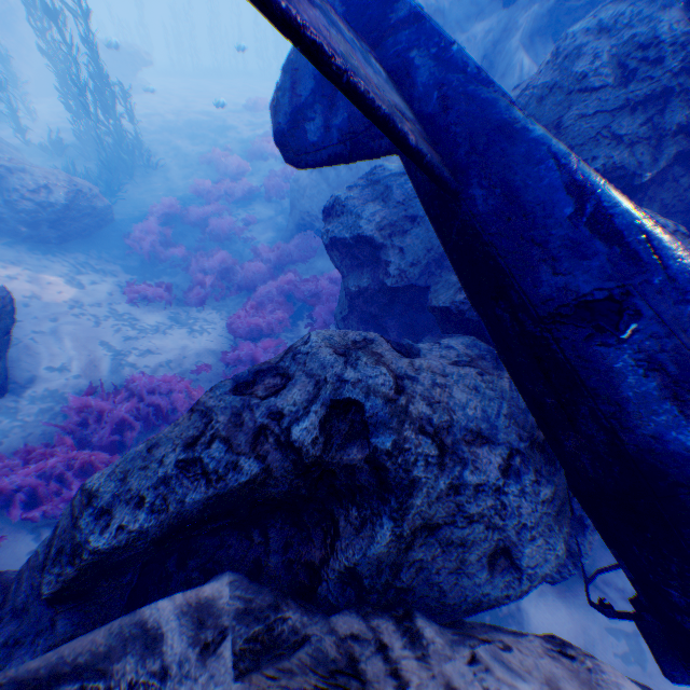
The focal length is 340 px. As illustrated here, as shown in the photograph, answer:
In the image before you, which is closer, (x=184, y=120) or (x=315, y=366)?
(x=315, y=366)

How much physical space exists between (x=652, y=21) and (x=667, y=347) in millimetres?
4772

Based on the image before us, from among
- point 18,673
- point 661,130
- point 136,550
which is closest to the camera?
point 18,673

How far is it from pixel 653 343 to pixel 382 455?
1.81 m

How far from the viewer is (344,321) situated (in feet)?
21.2

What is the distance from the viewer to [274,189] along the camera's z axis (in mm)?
13617

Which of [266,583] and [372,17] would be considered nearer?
[266,583]

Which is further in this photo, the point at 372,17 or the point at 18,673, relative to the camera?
the point at 372,17

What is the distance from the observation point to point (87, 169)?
13.4 metres

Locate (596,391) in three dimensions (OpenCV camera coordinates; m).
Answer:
(1.64, 0.31, 2.25)

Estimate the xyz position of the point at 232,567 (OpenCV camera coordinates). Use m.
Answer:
(-0.91, 1.80, 2.80)

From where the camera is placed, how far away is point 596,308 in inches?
88.1

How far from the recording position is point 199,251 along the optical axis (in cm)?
1246

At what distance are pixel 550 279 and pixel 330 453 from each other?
6.43ft

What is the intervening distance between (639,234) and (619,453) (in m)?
1.41

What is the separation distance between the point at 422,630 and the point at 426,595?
39 centimetres

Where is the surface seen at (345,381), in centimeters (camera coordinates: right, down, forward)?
(0, 27, 260)

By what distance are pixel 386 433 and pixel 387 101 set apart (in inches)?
87.8

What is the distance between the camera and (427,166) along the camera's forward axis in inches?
95.7

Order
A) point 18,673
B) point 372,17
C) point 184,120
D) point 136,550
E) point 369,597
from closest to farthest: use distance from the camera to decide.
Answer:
point 18,673 → point 136,550 → point 369,597 → point 372,17 → point 184,120

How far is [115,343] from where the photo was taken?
25.8 feet

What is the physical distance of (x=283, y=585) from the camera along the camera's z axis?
103 inches

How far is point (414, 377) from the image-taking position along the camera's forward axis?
2.96m
